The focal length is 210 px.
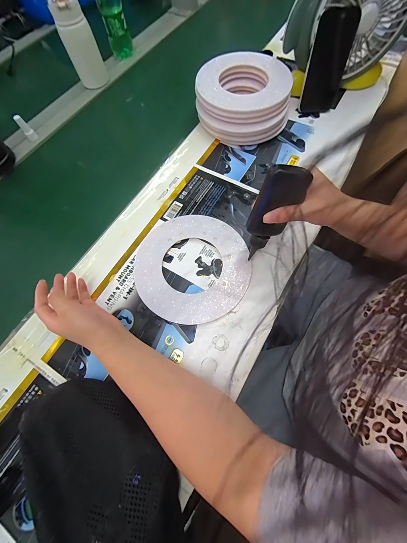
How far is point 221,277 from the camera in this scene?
1.138 ft

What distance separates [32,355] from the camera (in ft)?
1.051

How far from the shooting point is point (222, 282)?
0.344 meters

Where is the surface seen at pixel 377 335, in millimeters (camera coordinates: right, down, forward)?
(218, 80, 264)

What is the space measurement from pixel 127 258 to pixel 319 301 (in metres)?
0.431

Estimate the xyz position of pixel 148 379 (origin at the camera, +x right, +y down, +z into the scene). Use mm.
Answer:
(-64, 126, 246)

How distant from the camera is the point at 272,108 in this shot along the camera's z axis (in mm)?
407

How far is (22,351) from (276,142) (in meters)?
0.611

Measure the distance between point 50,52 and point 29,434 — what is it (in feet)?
4.149

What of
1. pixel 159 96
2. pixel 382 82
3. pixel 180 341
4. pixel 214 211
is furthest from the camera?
pixel 159 96

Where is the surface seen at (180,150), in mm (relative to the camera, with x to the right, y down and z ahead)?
(-50, -261, 456)

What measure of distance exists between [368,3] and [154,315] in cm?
66.4

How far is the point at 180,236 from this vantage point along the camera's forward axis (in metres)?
0.379

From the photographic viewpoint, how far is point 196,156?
0.456 m

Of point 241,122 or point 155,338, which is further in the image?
point 241,122

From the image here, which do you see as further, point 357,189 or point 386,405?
point 357,189

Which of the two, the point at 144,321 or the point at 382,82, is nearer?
the point at 144,321

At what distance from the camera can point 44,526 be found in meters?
0.201

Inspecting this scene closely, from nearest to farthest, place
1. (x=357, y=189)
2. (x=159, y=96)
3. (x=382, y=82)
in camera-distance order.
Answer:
(x=357, y=189) < (x=382, y=82) < (x=159, y=96)

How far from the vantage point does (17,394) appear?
0.300m

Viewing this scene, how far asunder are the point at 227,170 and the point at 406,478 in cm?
47.7

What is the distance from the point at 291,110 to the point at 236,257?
0.404 metres

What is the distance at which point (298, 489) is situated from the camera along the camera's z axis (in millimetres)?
196
